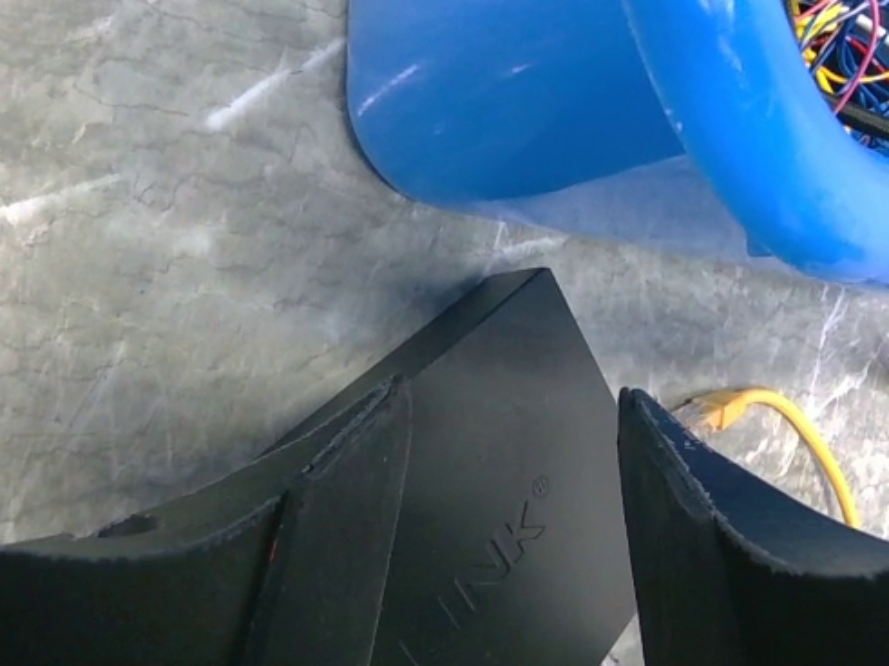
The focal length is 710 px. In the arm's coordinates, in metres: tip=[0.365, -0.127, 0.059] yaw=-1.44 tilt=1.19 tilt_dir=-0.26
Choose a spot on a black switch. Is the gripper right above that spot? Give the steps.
Black switch: pixel (489, 493)
Spot straight below the gripper: (452, 401)
Gap right in the image ≈ 0.012 m
Gap up in the image ≈ -0.022 m
Image right, in the arm's axes = (cos(yaw), sin(yaw)) = (cos(-1.44), sin(-1.44)) = (0.130, -0.991)
Image up, in the arm's axes = (-sin(yaw), cos(yaw)) = (0.991, 0.130)
Move = gap right · image right + gap up · image up = 0.012 · (0.130, -0.991) + (-0.022) · (0.991, 0.130) = (-0.020, -0.015) m
New position = tip + move = (0.365, -0.127) + (-0.020, -0.015) = (0.345, -0.142) m
Length of the move = √((-0.020)² + (-0.015)²) = 0.025 m
Lined up (within 0.02 m)? 0.025 ≥ 0.02, so no
